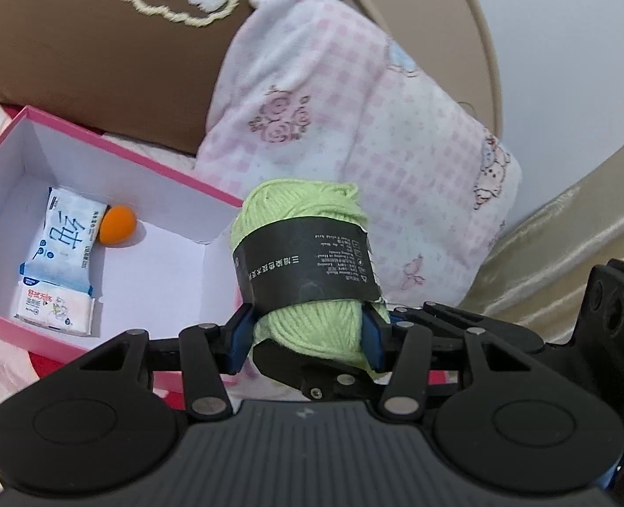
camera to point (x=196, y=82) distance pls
Looks like 14.3 inches.
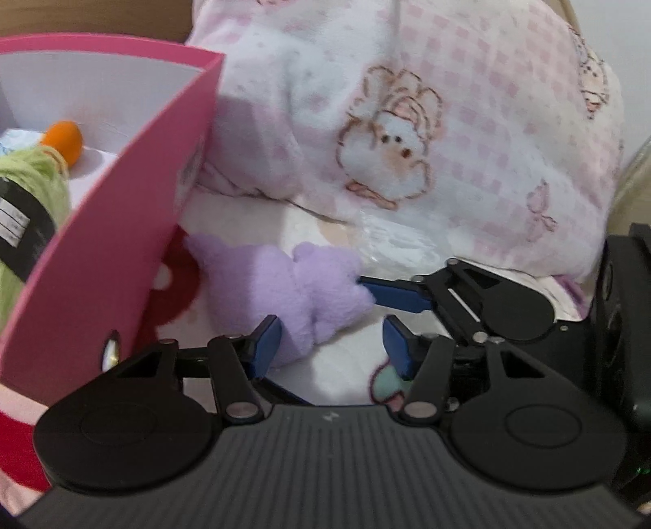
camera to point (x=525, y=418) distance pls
Looks like 2.0 inches.
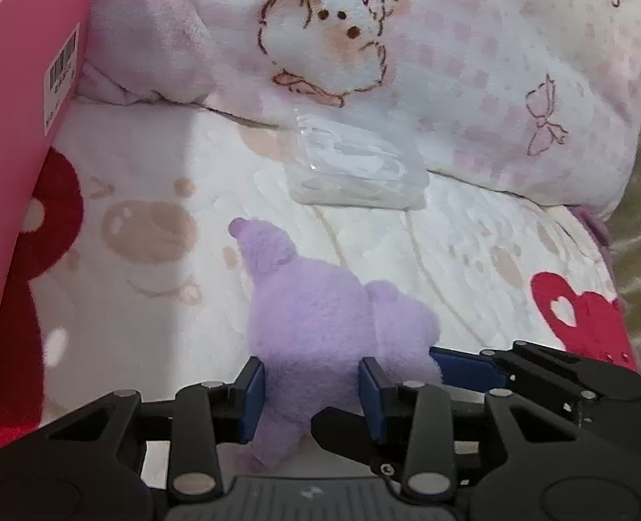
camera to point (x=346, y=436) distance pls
Looks like 5.3 inches.
